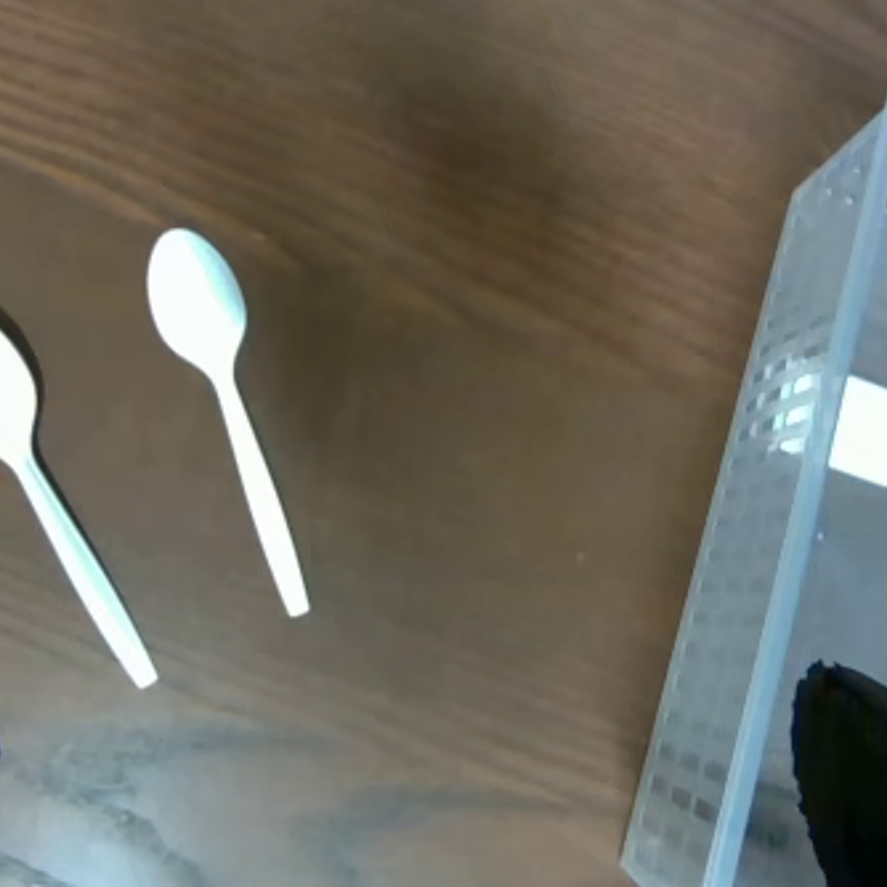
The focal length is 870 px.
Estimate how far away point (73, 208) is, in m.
0.363
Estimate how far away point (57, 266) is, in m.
0.357
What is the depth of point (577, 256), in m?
0.391
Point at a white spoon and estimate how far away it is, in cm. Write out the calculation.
Pixel: (195, 293)
Edge pixels: (172, 231), (299, 614)
Size in the image = sqrt((299 - 172)^2 + (614 - 231)^2) = 404 px
True size: about 16.8 cm
Depth = focal length * true size / size in the image = 870 * 16.8 / 404 = 36.2 cm
